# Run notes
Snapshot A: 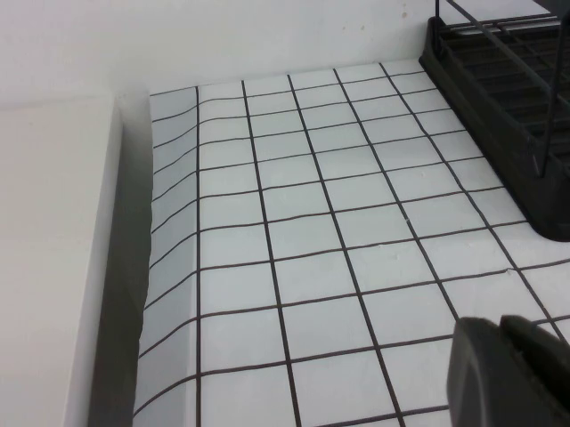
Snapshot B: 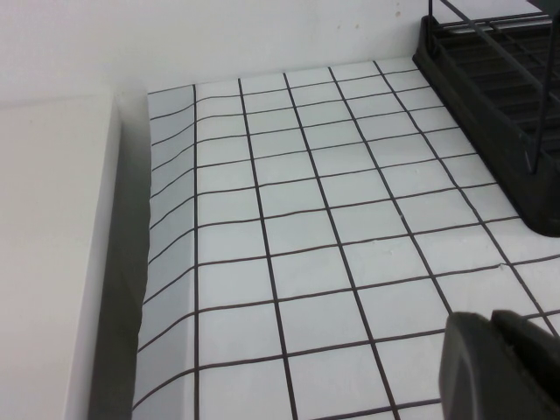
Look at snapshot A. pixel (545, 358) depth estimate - 9.5 centimeters
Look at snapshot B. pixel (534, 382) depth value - 8.6 centimeters
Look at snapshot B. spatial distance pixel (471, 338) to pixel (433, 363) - 28.7 centimeters
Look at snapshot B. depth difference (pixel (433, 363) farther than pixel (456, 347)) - 26.0 centimeters
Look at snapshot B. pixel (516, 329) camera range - 10.3 centimeters
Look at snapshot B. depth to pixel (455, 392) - 10.7 centimeters
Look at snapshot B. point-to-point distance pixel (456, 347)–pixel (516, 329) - 1.2 centimeters
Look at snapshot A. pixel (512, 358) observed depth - 9.3 centimeters
